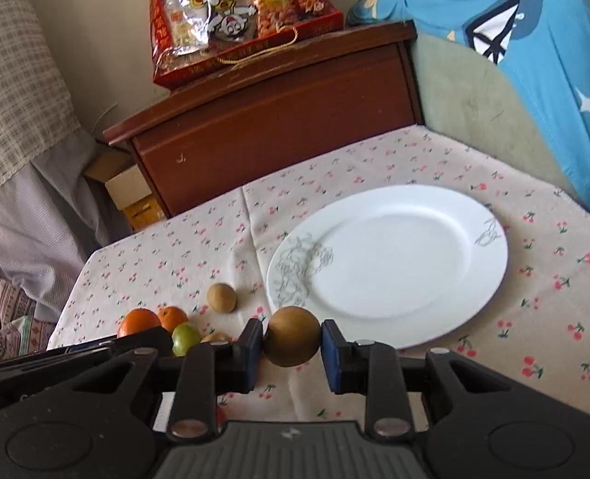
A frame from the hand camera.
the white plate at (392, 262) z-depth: 28.1 centimetres.
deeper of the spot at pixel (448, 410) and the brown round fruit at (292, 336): The brown round fruit at (292, 336).
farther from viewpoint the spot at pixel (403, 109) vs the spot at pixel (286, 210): The spot at pixel (403, 109).
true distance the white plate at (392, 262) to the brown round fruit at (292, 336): 17.1 centimetres.
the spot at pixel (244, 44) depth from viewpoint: 58.9 centimetres.
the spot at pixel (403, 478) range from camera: 4.2 centimetres.
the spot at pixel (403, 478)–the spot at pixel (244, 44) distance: 69.7 centimetres.
